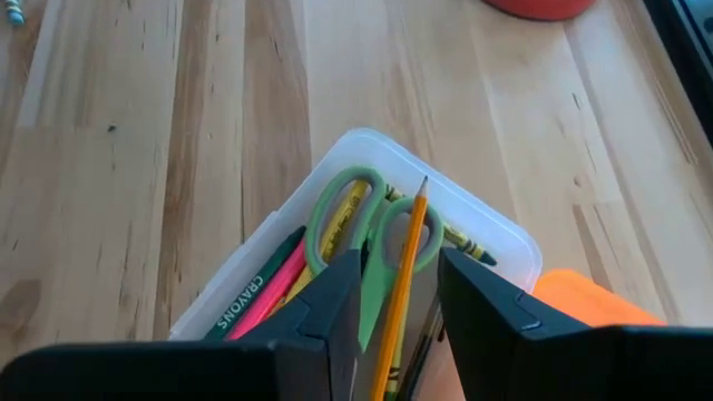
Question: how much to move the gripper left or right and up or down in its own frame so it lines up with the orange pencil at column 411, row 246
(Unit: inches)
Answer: It's 0.6 in right and 1.5 in down.

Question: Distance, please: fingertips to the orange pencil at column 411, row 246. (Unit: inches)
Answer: The gap is 3.6 in.

